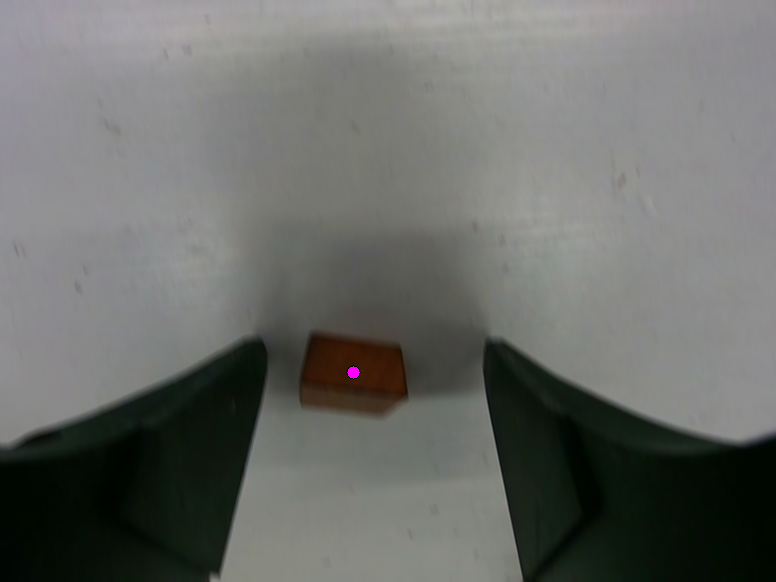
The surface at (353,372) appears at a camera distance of 0.14 meters.
